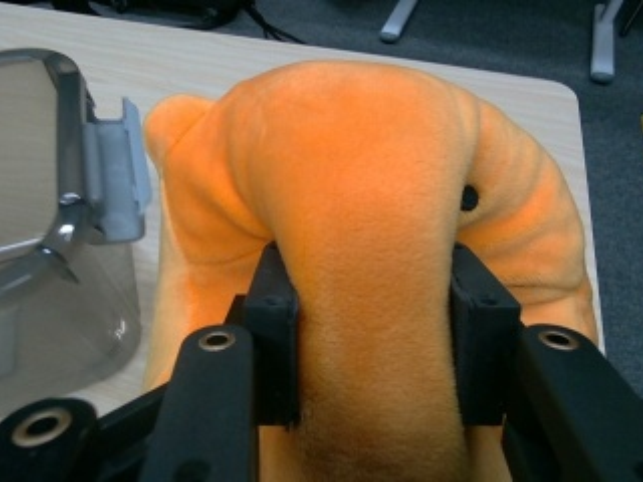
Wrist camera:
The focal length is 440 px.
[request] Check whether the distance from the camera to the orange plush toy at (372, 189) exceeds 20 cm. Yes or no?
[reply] no
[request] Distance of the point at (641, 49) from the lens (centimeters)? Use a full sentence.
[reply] Looking through the camera, the point at (641, 49) is about 155.6 cm away.
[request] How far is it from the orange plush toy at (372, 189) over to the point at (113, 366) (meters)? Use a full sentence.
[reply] The segment joining the orange plush toy at (372, 189) and the point at (113, 366) has a length of 0.245 m.
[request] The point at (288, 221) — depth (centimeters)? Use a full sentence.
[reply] From where the picture was taken, the point at (288, 221) is about 8.2 cm away.
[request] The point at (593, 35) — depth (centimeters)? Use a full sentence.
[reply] The point at (593, 35) lies at roughly 156.6 cm from the camera.
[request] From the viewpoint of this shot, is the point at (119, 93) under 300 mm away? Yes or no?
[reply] no
